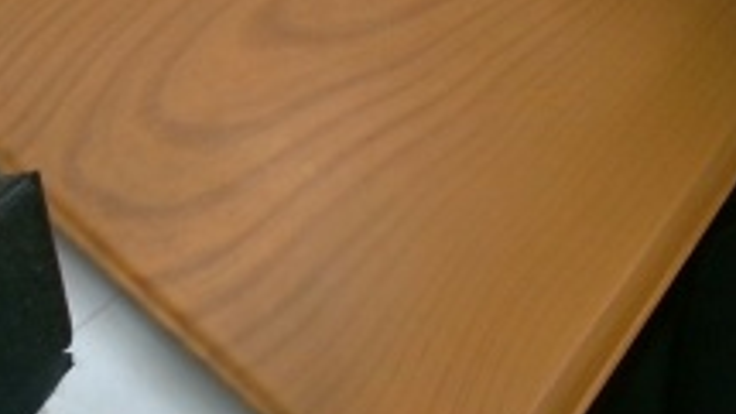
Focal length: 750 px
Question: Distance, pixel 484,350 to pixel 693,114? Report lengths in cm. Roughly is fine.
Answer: 14 centimeters

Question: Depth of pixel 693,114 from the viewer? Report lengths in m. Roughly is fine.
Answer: 0.28 meters

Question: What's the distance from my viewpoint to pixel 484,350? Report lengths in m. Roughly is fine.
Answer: 0.20 meters

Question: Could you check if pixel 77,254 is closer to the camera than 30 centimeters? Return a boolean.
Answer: true

